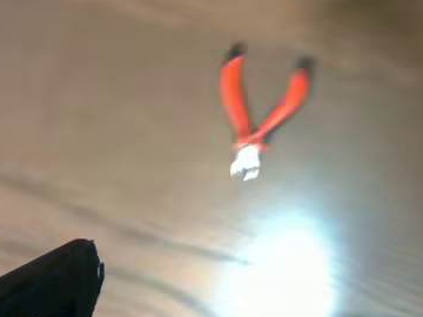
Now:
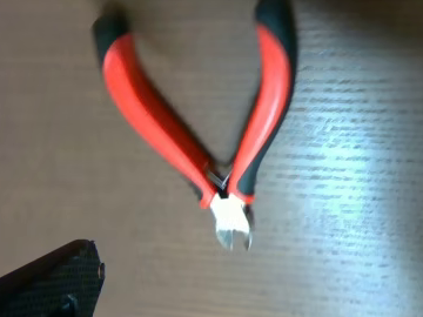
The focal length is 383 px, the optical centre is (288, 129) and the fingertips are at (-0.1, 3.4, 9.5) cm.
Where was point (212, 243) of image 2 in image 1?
[228, 173]
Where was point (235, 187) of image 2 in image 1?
[257, 138]
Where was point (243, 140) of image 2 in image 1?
[271, 115]
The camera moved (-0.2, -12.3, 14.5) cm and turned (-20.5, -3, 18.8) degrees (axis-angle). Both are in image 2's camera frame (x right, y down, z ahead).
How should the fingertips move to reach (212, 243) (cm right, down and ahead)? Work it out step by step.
In image 1: (228, 173)
Lens distortion: small
Corrected for the turn = (228, 173) rotated by (20.5, 3, -18.8) degrees = (242, 51)
Disparity in y = 51 - 243 = -192 px
Pixels from centre = 51 - 129 = -78 px
Depth = (focal length * move down - pixels from centre * move ahead) / disparity = (383 * (-12.3) - (-78) * 14.5) / (-192) = (-4710.9 - (-1131)) / (-192) = -3579.9 / (-192) = 18.6 cm
Right of the camera = (x - centre x) * depth / focal length = (212 - 288) * 18.6 / 383 = -3.7 cm
Down from the camera = (y - centre y) * depth / focal length = (243 - 129) * 18.6 / 383 = 5.5 cm
From the fingertips = (right, down, depth) - fingertips = (-3.7, 5.5, 18.6) - (-0.1, 3.4, 9.5) = (-3.6, 2.1, 9.1) cm
Between the fingers? no
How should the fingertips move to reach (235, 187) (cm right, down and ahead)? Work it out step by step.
In image 1: (257, 138)
Lens distortion: small
Corrected for the turn = (257, 138) rotated by (20.5, 3, -18.8) degrees = (257, 6)
Disparity in y = 6 - 187 = -181 px
Pixels from centre = 6 - 129 = -123 px
Depth = (focal length * move down - pixels from centre * move ahead) / disparity = (383 * (-12.3) - (-123) * 14.5) / (-181) = (-4710.9 - (-1783.5)) / (-181) = -2927.4 / (-181) = 16.2 cm
Right of the camera = (x - centre x) * depth / focal length = (235 - 288) * 16.2 / 383 = -2.2 cm
Down from the camera = (y - centre y) * depth / focal length = (187 - 129) * 16.2 / 383 = 2.5 cm
From the fingertips = (right, down, depth) - fingertips = (-2.2, 2.5, 16.2) - (-0.1, 3.4, 9.5) = (-2.1, -0.9, 6.7) cm
Between the fingers? no
